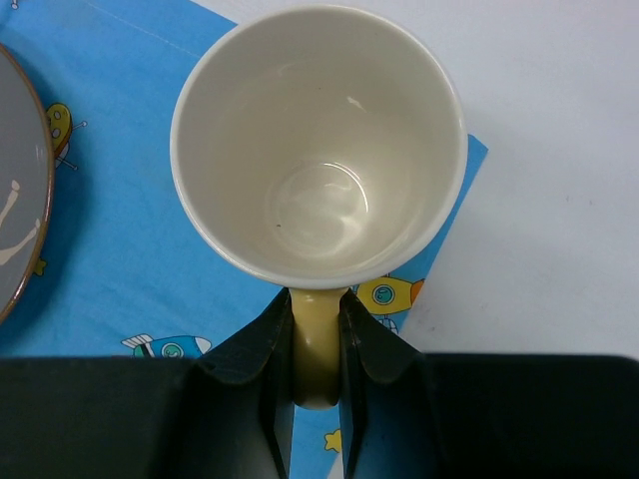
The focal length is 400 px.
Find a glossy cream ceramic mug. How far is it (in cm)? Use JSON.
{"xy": [320, 147], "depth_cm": 14.8}
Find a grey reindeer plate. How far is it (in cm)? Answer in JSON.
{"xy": [25, 140], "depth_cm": 20.1}
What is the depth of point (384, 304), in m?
0.211
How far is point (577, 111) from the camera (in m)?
0.226
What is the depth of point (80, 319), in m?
0.208
